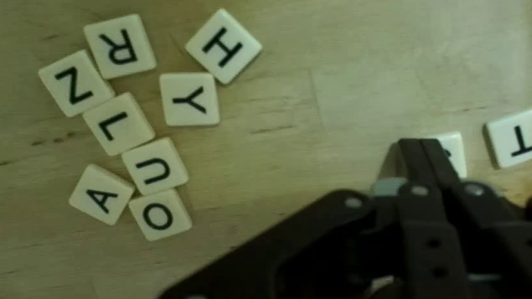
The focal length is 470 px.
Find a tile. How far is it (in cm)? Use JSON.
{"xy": [117, 36], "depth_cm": 15.6}
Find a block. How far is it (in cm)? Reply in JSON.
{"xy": [79, 89], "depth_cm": 16.3}
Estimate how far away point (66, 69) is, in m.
0.160
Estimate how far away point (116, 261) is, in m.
0.192
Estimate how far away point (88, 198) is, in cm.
17.7
